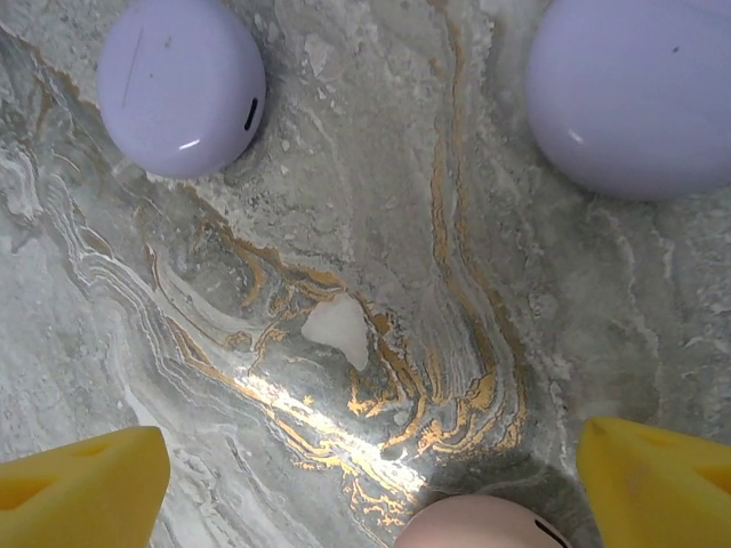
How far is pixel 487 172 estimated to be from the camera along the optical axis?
109 mm

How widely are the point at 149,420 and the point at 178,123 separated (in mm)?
99

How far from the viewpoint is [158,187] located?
0.142 m

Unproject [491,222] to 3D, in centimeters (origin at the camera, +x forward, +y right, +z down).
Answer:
(10.9, 3.0, -1.3)

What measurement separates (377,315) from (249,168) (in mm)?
57

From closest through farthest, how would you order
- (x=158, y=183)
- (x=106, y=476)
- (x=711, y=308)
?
(x=106, y=476) < (x=711, y=308) < (x=158, y=183)

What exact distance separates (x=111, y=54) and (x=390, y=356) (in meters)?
0.114

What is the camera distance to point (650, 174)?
8.5 cm

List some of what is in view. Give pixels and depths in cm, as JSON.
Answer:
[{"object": "pink disc", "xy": [480, 528], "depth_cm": 9.9}]

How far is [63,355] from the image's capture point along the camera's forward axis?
162 millimetres

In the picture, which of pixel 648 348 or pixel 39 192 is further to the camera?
pixel 39 192

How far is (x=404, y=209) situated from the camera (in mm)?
116

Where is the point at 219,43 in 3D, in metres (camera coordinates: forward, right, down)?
(0.111, -0.037, -0.057)

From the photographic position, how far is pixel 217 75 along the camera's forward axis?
0.112 metres

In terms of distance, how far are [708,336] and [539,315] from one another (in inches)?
1.37

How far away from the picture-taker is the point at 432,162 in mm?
113

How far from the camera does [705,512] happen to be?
6.1 cm

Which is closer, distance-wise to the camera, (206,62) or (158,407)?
(206,62)
